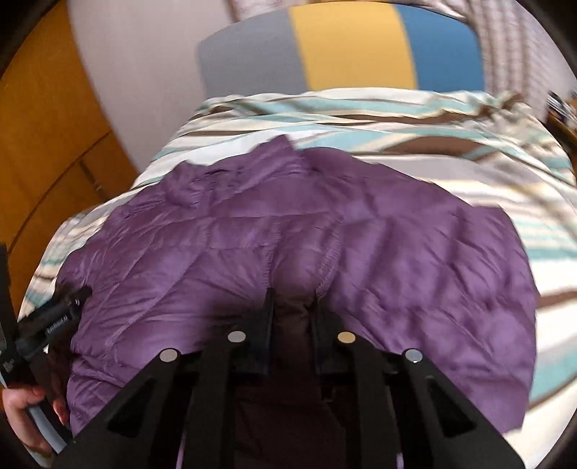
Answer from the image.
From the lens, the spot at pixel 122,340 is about 12.8 cm away.
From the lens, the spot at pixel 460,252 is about 11.4 cm away.
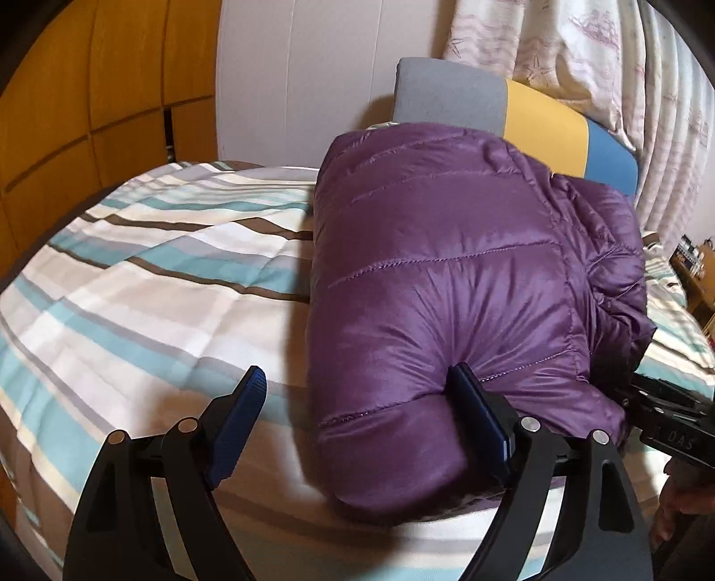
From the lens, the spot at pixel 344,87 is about 96.1 cm away.
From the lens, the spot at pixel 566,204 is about 16.5 cm away.
